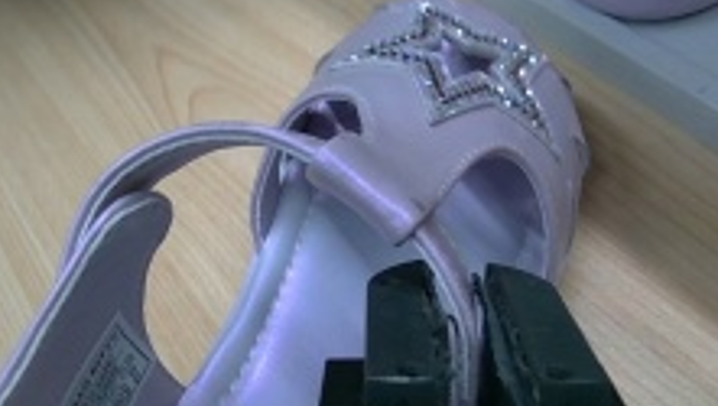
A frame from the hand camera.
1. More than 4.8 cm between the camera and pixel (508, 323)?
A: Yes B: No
A
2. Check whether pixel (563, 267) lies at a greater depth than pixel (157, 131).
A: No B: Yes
A
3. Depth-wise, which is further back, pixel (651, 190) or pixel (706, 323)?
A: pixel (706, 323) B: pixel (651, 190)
B
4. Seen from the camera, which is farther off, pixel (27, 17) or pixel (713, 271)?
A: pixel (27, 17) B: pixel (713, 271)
A
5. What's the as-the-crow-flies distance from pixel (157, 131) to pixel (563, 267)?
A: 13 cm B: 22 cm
A
